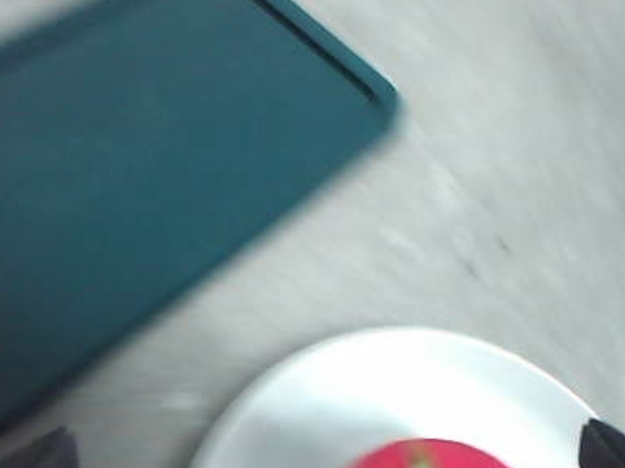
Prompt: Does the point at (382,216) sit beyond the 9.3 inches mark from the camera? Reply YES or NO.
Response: YES

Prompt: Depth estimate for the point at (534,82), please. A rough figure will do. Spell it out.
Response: seventeen inches

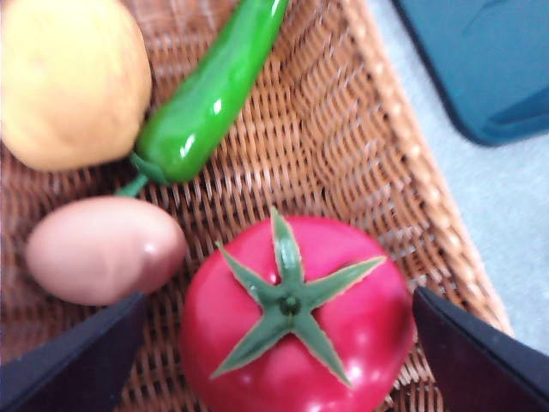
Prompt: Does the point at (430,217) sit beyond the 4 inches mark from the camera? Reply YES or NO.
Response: YES

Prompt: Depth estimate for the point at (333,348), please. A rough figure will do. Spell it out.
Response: four inches

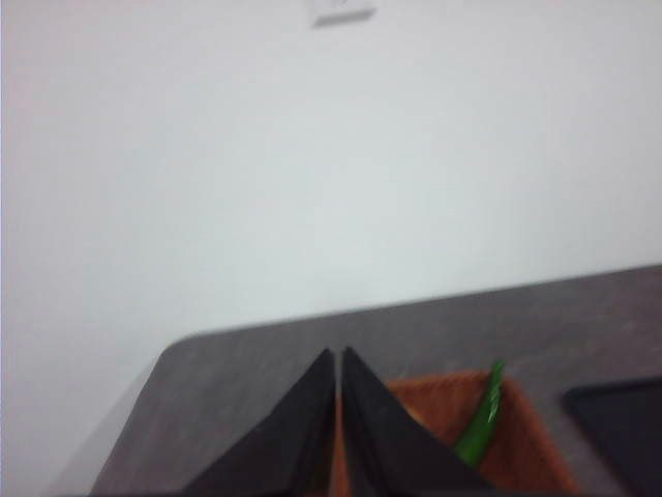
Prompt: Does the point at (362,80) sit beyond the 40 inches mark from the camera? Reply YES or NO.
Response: NO

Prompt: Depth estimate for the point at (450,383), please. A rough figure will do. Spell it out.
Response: twenty inches

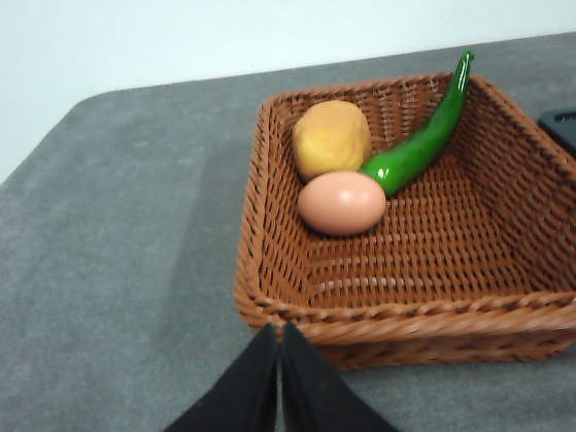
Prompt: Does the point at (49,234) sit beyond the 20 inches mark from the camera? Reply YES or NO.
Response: NO

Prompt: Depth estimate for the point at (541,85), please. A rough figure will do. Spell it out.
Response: twenty-two inches

